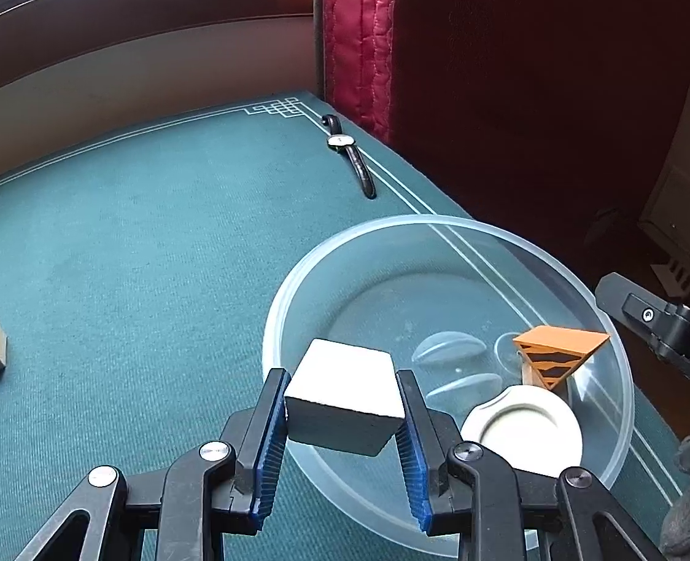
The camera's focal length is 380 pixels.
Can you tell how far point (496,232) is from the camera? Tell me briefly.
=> Looks like 27.1 centimeters.
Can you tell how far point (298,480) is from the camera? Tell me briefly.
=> Looks like 17.1 centimeters.
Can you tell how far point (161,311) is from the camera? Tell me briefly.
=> Looks like 23.6 centimeters.
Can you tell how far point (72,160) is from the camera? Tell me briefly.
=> Looks like 37.5 centimeters.
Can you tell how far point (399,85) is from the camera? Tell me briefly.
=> Looks like 38.5 centimeters.
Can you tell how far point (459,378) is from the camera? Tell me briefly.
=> Looks like 21.7 centimeters.
